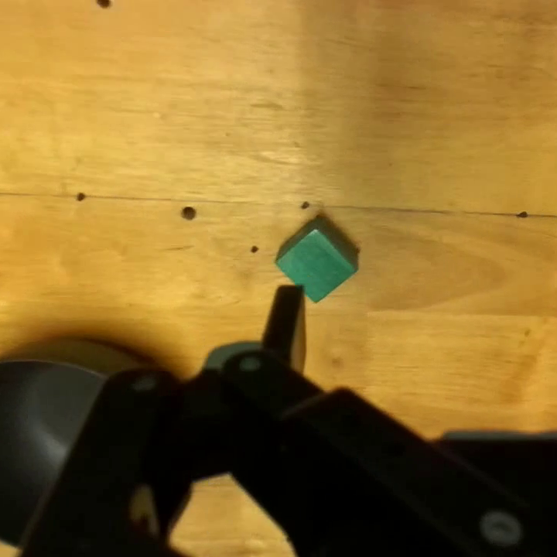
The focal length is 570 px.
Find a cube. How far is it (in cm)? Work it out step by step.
Location: (317, 262)
Endpoints: (296, 232), (341, 284)
Size in the image = sqrt((341 - 296)**2 + (284 - 232)**2) = 69 px
Real size ~ 4.5 cm
Depth = focal length * real size / size in the image = 570 * 4.5 / 69 = 37.2 cm
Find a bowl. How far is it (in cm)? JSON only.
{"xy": [9, 441], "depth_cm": 43.7}
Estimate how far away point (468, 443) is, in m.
0.095
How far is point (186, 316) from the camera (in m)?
0.410
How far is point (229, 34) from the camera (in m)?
0.340
